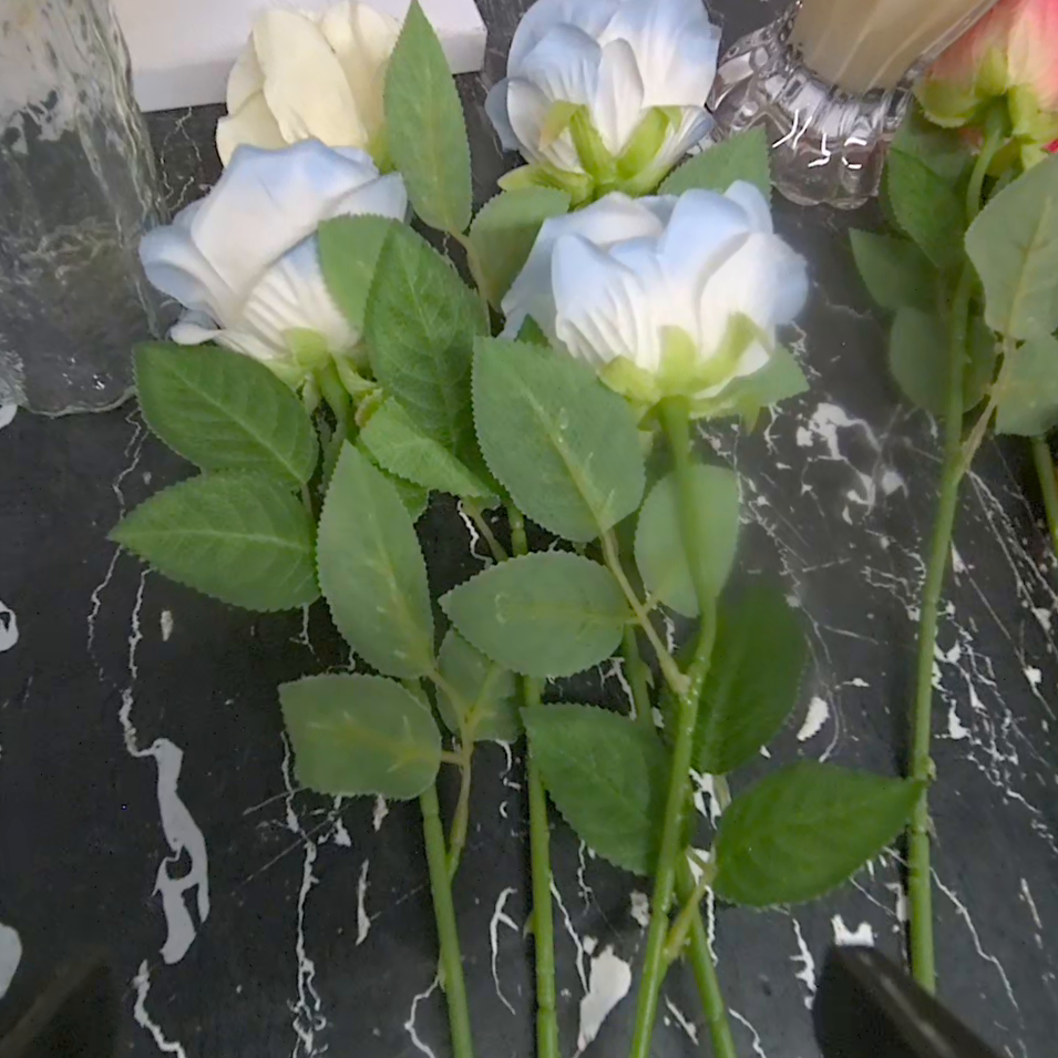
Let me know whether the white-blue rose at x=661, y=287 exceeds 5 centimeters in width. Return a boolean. True
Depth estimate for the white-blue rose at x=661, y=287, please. Maybe 19.6 centimeters.
